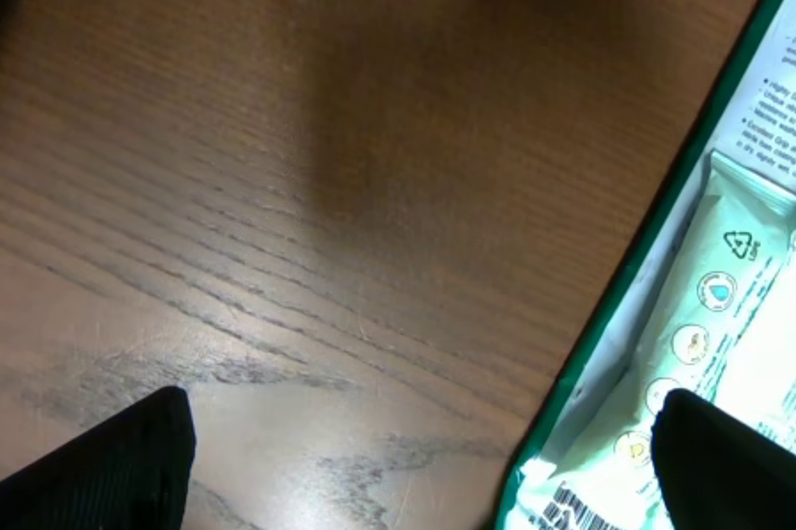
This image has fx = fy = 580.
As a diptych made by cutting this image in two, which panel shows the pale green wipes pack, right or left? Right
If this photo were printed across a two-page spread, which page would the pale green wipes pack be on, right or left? Right
